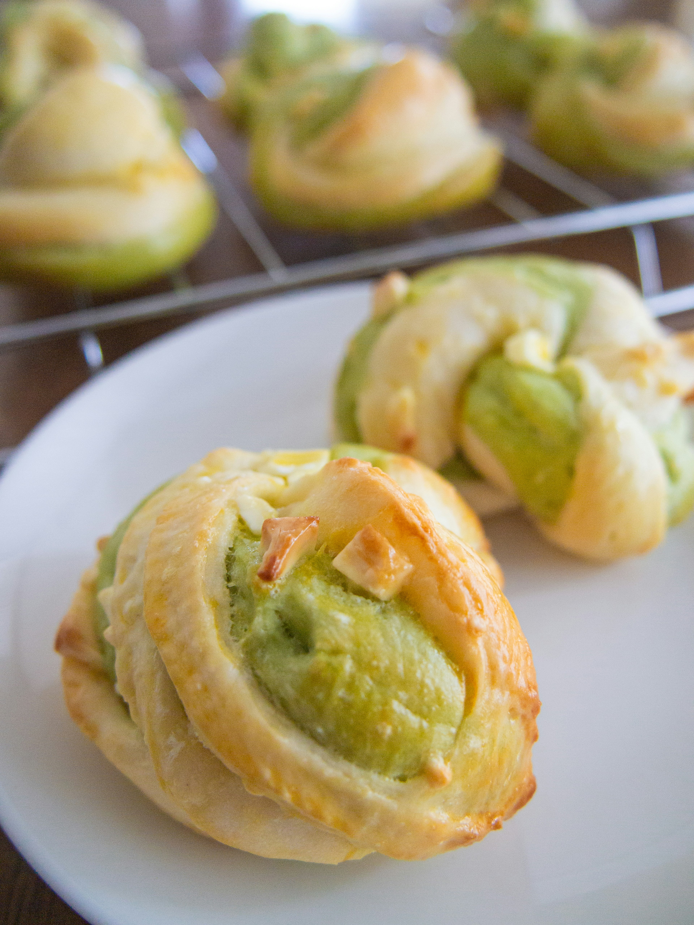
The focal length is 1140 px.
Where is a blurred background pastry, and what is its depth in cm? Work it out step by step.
Position in the image: (354, 129)
Edge pixels: (229, 84), (496, 178)
Size in the image = sqrt((496 - 229)^2 + (178 - 84)^2) = 283 px
Real size: about 8.0 cm
Distance from the camera = focal length * real size / size in the image = 1140 * 8.0 / 283 = 32.2 cm
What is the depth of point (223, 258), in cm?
35.2
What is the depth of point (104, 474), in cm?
25.1
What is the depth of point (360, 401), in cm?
24.5
